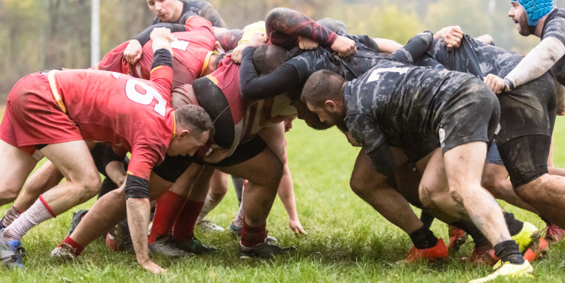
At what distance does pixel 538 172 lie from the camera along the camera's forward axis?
7.94m

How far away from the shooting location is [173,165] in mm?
8567

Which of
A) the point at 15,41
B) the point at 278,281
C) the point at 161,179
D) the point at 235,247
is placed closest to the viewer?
the point at 278,281

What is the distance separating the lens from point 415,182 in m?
9.16

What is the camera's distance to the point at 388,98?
753 cm

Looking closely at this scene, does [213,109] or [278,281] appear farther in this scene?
[213,109]

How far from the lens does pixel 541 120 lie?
808 cm

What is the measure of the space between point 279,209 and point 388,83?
6.42 meters

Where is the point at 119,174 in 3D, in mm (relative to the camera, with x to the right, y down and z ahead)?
(-1324, 270, 9395)

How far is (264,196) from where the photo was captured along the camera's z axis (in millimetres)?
9376

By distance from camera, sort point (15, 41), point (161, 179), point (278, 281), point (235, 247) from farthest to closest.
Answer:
point (15, 41), point (235, 247), point (161, 179), point (278, 281)

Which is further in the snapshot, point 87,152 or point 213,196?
point 213,196

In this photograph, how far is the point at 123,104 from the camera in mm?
8013

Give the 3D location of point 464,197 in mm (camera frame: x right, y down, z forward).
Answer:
(1126, 343, 7170)

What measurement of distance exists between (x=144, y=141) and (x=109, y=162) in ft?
6.49

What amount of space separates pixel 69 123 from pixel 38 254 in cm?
142

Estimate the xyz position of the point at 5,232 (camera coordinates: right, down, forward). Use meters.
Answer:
(-2.01, 0.66, 8.38)

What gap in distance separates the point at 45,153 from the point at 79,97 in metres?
0.46

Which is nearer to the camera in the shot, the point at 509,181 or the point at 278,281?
the point at 278,281

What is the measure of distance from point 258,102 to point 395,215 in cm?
133

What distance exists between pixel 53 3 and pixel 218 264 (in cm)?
5016

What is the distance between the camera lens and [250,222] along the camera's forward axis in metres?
9.57

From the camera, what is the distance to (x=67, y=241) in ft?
28.0
